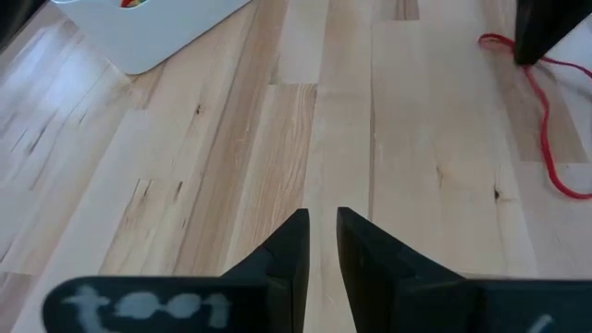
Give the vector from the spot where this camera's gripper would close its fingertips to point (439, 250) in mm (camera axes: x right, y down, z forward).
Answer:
(72, 28, 63)

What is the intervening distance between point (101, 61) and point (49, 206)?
0.172 metres

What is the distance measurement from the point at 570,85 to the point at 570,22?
0.161ft

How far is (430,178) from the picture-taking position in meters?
0.195

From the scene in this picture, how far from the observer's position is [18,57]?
350 millimetres

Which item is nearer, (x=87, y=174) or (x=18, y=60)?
(x=87, y=174)

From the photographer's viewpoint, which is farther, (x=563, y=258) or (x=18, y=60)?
(x=18, y=60)

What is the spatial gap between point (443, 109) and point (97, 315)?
23.5 cm

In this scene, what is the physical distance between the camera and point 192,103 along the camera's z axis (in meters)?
0.266

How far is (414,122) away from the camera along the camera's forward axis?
219mm

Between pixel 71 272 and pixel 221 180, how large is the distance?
11.8 cm

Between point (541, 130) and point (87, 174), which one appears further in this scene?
point (87, 174)

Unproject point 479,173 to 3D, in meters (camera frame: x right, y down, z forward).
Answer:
(0.117, 0.003, 0.192)

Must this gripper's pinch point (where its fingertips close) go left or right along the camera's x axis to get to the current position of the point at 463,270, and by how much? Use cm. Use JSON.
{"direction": "right", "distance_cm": 8.2}

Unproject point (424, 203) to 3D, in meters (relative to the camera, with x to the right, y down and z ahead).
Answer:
(0.079, 0.022, 0.187)

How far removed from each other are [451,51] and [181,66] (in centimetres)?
24.9

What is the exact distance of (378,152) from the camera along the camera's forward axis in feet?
0.694

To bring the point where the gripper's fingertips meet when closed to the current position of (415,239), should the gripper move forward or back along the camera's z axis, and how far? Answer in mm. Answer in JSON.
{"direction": "forward", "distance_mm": 68}

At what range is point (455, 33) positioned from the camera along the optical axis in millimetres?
259

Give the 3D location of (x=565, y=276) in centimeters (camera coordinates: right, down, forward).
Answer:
(14.1, 5.6, 15.6)

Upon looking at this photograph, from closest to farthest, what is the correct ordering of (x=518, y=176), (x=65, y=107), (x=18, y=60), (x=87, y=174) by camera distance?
(x=518, y=176)
(x=87, y=174)
(x=65, y=107)
(x=18, y=60)

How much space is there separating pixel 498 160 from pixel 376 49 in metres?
0.137

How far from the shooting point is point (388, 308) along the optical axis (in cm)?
6.3

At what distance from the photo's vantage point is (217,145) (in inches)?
9.36

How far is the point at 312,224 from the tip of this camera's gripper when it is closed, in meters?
0.085

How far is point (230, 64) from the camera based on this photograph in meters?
0.286

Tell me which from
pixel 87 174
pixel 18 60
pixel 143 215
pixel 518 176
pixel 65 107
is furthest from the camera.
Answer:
pixel 18 60
